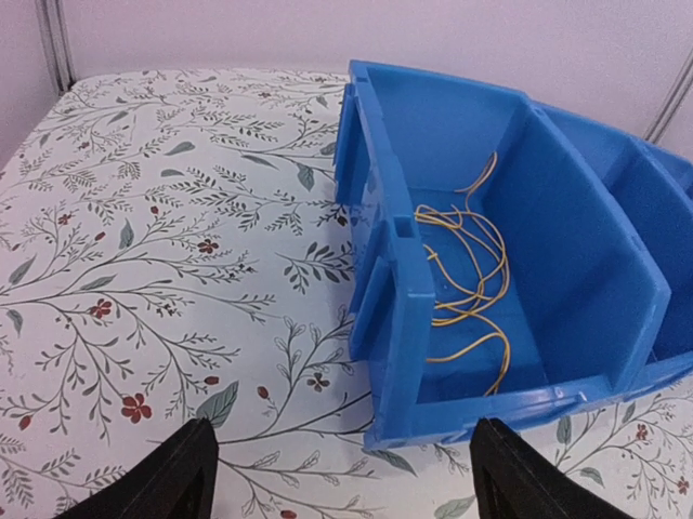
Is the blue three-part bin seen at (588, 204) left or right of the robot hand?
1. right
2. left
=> 1
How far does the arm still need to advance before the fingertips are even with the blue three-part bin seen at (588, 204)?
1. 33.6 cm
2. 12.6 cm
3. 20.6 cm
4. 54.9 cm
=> 2
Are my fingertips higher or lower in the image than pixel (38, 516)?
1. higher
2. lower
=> 1
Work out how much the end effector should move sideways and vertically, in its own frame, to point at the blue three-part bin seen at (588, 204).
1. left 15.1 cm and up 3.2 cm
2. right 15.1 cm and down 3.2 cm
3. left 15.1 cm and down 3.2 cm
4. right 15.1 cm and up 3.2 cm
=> 4
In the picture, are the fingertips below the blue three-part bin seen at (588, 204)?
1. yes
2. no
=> 1
